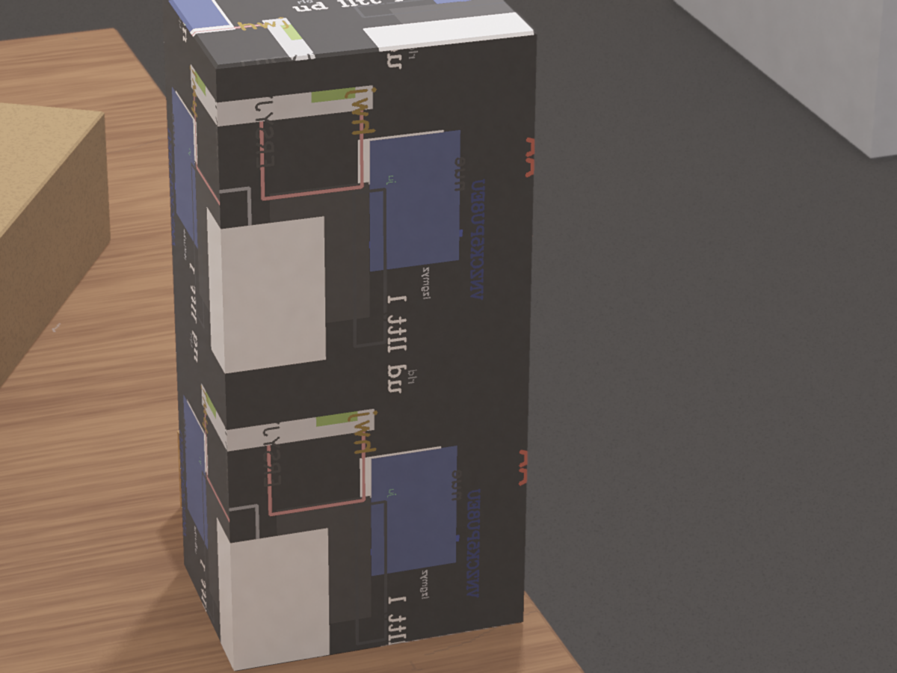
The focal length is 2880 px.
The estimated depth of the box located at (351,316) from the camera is 29.5 inches.
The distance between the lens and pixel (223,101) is 28.0 inches.
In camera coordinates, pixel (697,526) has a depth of 85.6 inches.
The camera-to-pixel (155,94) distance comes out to 45.9 inches.
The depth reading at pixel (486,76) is 28.8 inches.
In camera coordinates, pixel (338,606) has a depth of 31.0 inches.
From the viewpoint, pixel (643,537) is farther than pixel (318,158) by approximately 56.4 inches.
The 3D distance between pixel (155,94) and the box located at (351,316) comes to 17.2 inches.
